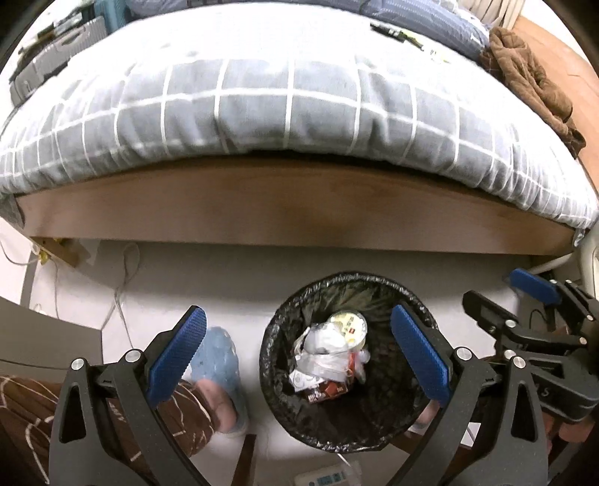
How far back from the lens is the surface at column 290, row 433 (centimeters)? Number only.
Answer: 23.1
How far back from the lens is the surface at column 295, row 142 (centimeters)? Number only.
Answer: 15.2
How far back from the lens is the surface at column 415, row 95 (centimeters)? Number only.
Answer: 13.3
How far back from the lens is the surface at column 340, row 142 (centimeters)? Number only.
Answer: 15.3
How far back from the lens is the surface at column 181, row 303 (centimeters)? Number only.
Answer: 53.2
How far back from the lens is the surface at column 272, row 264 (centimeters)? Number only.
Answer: 59.6
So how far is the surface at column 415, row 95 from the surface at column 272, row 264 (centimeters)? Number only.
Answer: 51.6
